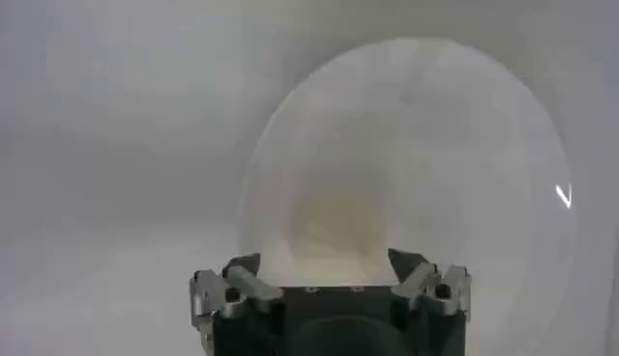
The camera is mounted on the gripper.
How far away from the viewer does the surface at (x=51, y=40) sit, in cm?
22.8 cm from the camera.
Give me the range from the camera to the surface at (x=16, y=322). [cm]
The camera is 22.5 cm from the surface at (x=16, y=322).
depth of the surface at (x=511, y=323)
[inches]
The camera is 12.1 in from the surface at (x=511, y=323).
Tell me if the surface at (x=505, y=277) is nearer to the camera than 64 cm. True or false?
True
